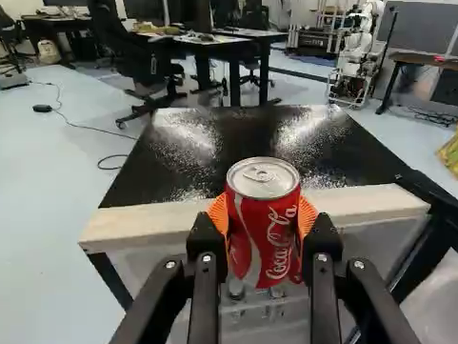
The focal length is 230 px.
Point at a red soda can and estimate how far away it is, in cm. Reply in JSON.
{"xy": [264, 188], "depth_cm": 16.7}
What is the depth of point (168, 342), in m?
0.441
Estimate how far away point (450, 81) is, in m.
2.672
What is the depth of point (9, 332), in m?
0.800
